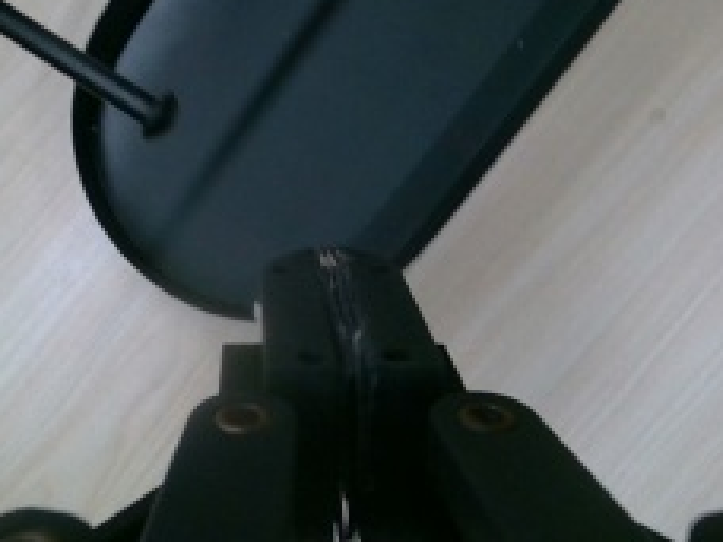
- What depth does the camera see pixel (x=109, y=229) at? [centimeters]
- 27.6 centimeters
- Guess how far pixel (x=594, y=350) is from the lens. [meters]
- 0.313 meters
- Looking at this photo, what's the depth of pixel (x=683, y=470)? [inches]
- 12.7 inches
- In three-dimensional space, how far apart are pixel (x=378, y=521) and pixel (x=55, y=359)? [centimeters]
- 24.1 centimeters
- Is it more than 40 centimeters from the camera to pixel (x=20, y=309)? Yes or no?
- no
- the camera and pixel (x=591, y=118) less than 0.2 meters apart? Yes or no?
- no
